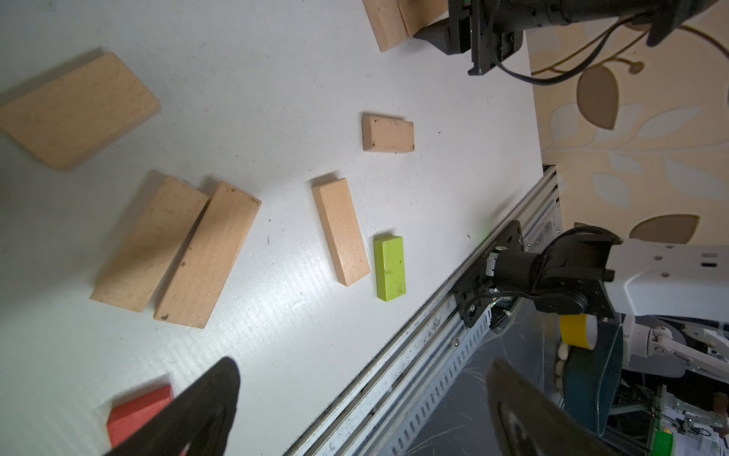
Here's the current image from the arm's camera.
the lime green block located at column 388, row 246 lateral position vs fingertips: 3 centimetres to the right
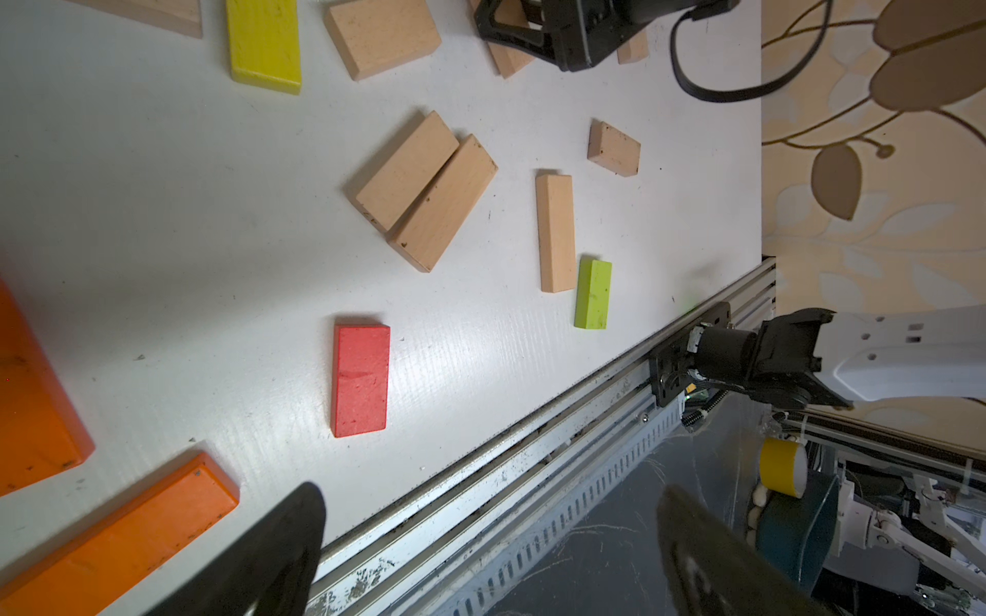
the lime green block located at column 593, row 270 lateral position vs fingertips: 9 centimetres to the right
